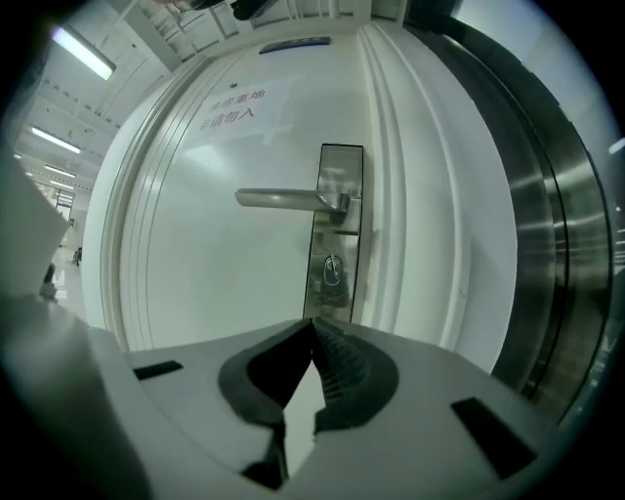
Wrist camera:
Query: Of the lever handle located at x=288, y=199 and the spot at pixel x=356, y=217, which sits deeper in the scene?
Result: the spot at pixel x=356, y=217
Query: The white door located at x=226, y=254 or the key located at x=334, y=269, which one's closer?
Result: the key
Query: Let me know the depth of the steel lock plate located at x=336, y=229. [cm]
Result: roughly 19.9 cm
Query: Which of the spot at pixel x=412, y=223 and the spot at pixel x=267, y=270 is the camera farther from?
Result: the spot at pixel x=267, y=270
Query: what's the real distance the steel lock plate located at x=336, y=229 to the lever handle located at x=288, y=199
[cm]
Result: roughly 7.9 cm
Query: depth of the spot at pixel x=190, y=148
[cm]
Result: roughly 27.5 cm
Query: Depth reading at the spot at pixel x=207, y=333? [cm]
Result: roughly 22.3 cm
